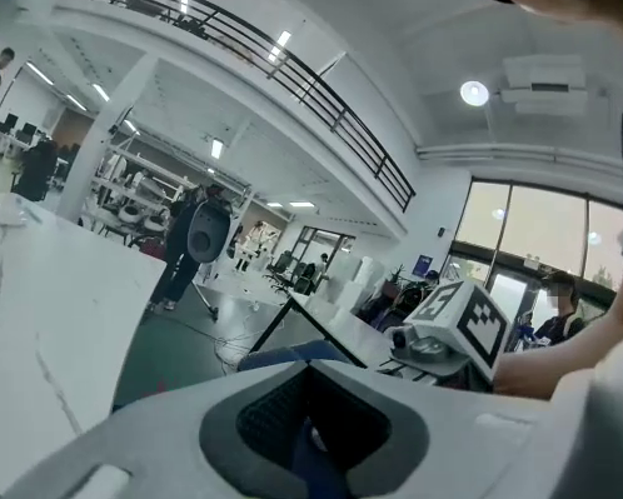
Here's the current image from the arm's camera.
**Between the chair seen at (290,355) and pixel (375,108), what's closest to the camera?**
The chair seen at (290,355) sits closer.

**How far does the camera sit from pixel (288,229) (metres)?**
Its depth is about 6.46 meters.

**What's the distance from my viewpoint to pixel (205,238) (metres)?**
Around 1.35 meters.

**How far away does pixel (325,146) sit from the point where this was shot (metres)?**
Close to 2.77 meters.

**distance from camera to pixel (299,151) (metres)?**
Somewhere near 2.83 meters.

